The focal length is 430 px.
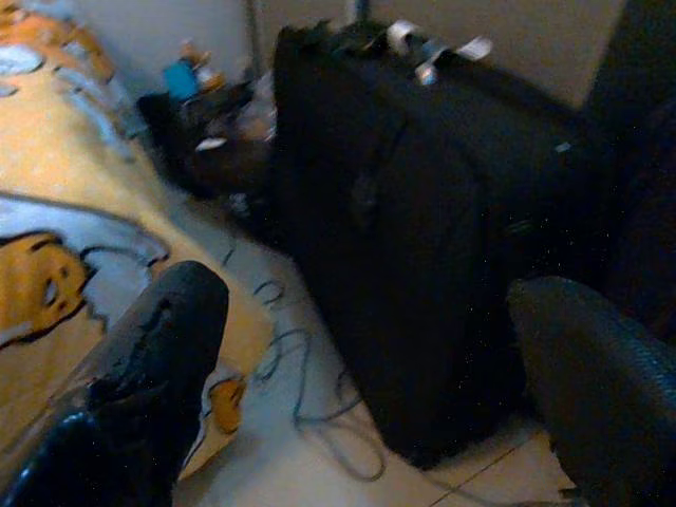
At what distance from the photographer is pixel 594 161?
17.80 inches

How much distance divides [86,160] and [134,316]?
457 millimetres

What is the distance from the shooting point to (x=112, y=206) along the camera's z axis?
44.3 cm

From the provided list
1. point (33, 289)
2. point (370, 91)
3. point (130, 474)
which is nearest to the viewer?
point (130, 474)

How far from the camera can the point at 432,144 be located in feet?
1.51

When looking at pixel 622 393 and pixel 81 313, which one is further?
pixel 81 313

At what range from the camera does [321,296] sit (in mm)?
922

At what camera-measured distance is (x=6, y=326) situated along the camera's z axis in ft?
1.32

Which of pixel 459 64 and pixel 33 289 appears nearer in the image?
pixel 33 289

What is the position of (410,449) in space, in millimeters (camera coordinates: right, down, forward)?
(113, 328, 706)

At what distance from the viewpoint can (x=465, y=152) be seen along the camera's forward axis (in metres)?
0.43

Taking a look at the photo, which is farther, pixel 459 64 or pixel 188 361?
pixel 459 64

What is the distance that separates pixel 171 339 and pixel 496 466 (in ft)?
2.64

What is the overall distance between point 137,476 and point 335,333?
83.4 centimetres

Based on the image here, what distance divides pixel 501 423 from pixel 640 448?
810 mm

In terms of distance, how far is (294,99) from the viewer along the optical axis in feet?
2.70

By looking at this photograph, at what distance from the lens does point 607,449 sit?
0.230 ft

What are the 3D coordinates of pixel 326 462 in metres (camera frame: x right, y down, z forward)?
(-0.025, 0.367, 0.741)

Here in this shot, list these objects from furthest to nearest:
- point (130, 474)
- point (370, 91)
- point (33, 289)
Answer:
point (370, 91)
point (33, 289)
point (130, 474)

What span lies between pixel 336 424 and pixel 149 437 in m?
0.79

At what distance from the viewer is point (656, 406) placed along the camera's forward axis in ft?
0.20

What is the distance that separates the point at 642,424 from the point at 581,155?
45.1 centimetres

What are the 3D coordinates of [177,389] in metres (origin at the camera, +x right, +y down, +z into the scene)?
(-0.026, 0.023, 0.069)
